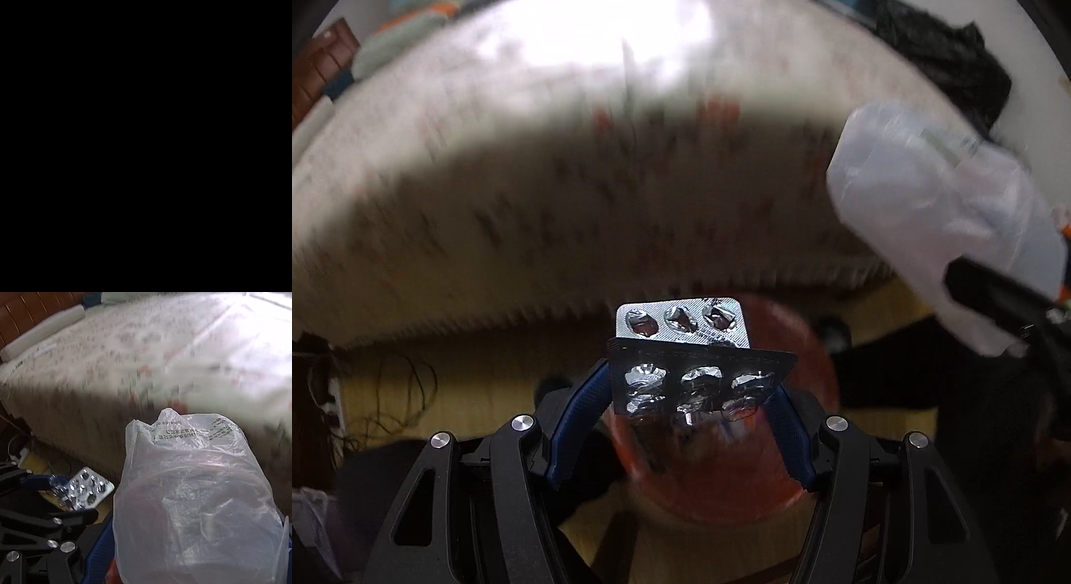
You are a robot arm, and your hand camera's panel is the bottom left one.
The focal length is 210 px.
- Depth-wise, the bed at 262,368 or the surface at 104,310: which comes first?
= bed at 262,368
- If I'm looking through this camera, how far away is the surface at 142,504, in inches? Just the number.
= 3.3
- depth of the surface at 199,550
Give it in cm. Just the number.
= 6.6
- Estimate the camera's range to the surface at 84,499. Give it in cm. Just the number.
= 20.5
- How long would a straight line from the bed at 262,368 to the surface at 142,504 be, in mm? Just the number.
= 250
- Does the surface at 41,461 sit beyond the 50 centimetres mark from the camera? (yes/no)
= yes
